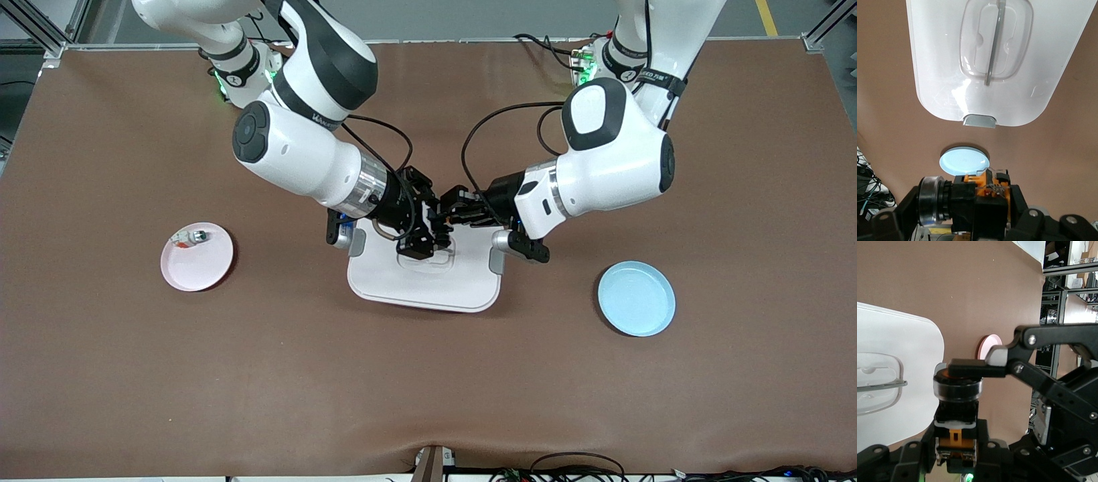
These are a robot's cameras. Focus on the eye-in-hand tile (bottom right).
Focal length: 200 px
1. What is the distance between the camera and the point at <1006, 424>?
approximately 111.3 centimetres
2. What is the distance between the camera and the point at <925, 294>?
approximately 53.9 centimetres
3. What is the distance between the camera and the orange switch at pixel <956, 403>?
approximately 12.3 centimetres
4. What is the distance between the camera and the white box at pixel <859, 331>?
approximately 27.1 centimetres
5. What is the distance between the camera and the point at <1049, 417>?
approximately 12.3 centimetres
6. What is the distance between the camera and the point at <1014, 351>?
approximately 11.3 centimetres
